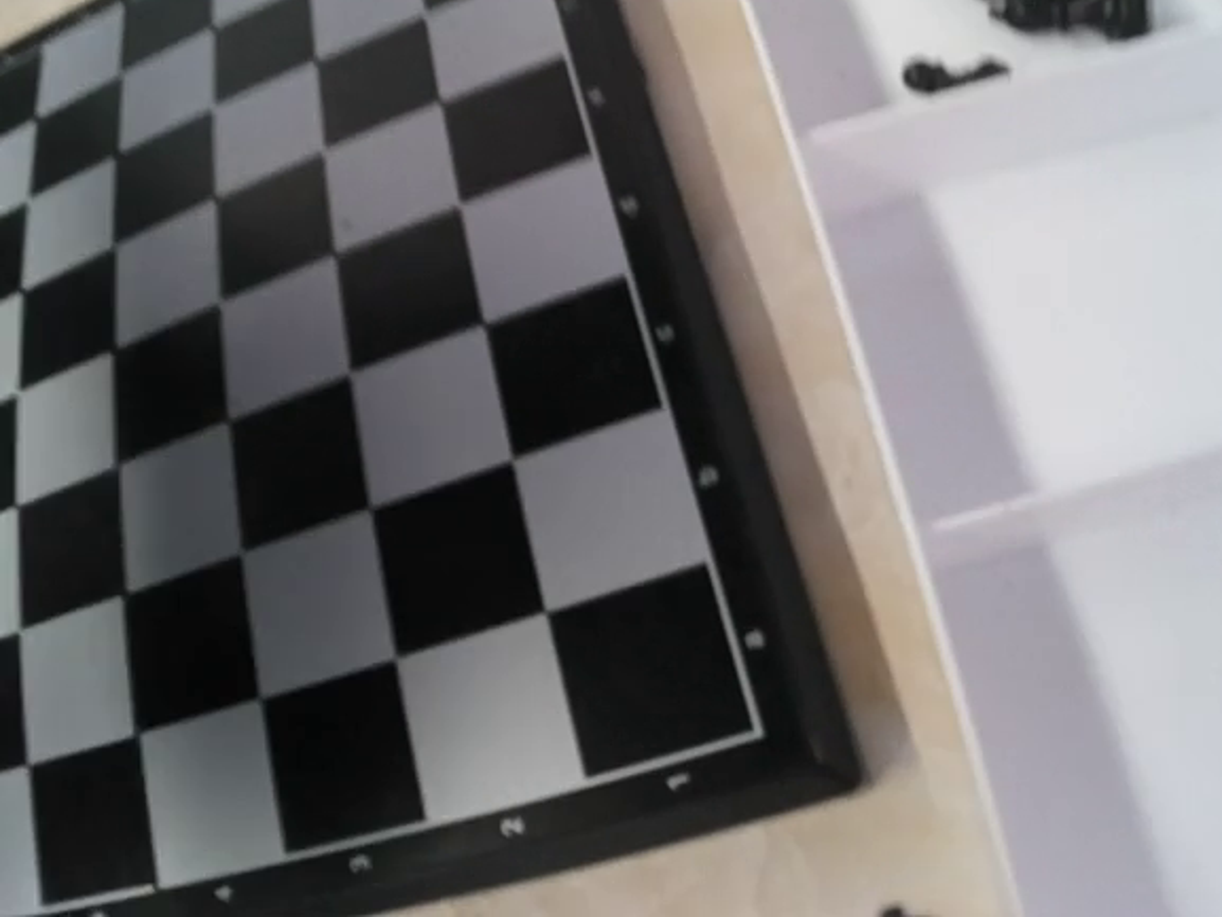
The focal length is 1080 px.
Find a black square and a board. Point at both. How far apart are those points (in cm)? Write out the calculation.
Black square: at (342, 748), depth: about 19.8 cm
Board: at (403, 598), depth: about 20.6 cm
Difference across the image: about 3.0 cm
Depth difference = 20.6 - 19.8 = 0.8 cm
Straight-line distance = sqrt(difference across the image^2 + depth difference^2) = sqrt(3.0^2 + 0.8^2) = 3.1 cm
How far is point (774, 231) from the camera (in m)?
0.234
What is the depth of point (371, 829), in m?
0.191
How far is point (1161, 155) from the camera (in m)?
0.216
